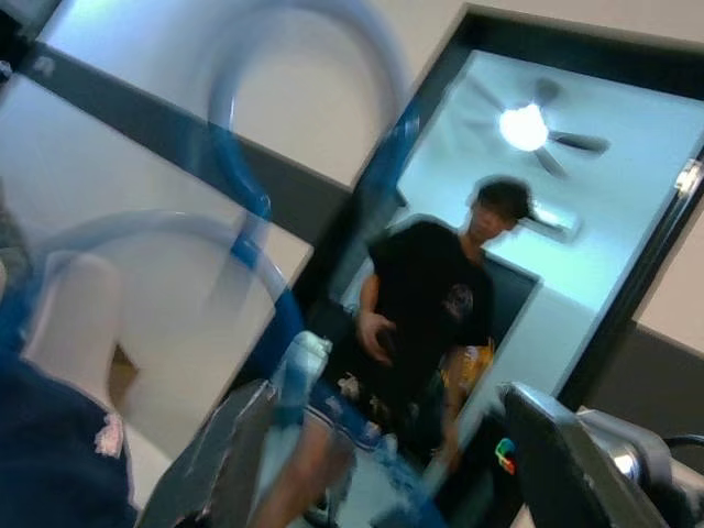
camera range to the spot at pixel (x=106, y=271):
905 mm.
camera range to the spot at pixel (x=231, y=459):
77 mm.
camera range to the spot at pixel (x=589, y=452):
78 mm.
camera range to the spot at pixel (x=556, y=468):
83 mm.
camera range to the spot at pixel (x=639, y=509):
70 mm.
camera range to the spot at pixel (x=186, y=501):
69 mm.
